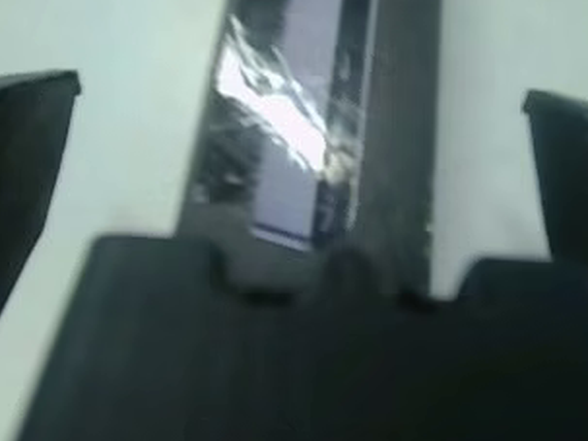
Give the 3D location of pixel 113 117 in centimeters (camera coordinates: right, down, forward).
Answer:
(-5.0, -2.9, 15.8)

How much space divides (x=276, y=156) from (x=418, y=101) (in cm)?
3.4

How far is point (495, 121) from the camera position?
5.91 inches

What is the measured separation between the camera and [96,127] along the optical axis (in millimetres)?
158

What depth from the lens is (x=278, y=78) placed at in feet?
0.418

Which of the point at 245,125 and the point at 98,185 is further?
the point at 98,185

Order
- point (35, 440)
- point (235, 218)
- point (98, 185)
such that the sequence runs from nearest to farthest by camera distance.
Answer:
point (35, 440) → point (235, 218) → point (98, 185)

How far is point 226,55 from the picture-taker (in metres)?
0.131

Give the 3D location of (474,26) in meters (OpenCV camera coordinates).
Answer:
(0.052, -0.055, 0.157)

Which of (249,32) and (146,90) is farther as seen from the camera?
(146,90)

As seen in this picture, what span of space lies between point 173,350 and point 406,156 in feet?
0.272

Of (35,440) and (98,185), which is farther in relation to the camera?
(98,185)

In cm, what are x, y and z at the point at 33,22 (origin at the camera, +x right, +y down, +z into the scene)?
(-7.9, -5.9, 16.8)

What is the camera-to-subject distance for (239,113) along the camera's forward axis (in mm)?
126

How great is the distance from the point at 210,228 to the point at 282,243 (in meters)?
0.015

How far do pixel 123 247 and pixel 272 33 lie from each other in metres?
0.086

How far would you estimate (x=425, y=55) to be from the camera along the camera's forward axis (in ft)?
0.418

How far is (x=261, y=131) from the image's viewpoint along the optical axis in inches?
4.90

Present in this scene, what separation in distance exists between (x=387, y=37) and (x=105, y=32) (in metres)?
0.087

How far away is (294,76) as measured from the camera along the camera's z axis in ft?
0.418

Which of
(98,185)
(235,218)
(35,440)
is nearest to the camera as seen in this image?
(35,440)

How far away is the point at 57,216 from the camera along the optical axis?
15.3 centimetres
